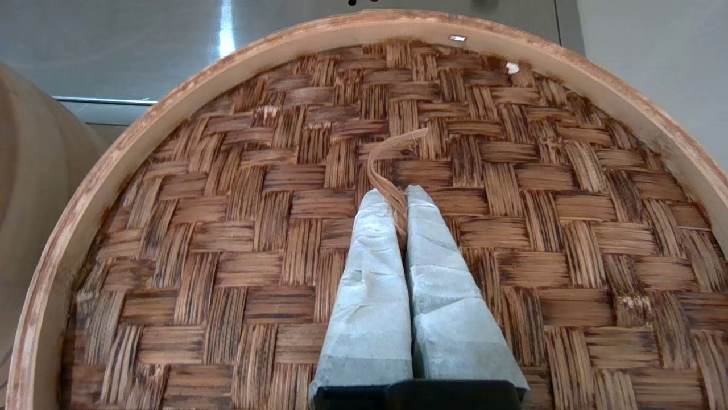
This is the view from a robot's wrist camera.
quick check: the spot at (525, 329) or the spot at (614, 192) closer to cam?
The spot at (525, 329).
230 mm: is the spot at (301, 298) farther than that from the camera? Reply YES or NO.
NO.
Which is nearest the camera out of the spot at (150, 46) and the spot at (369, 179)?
The spot at (369, 179).
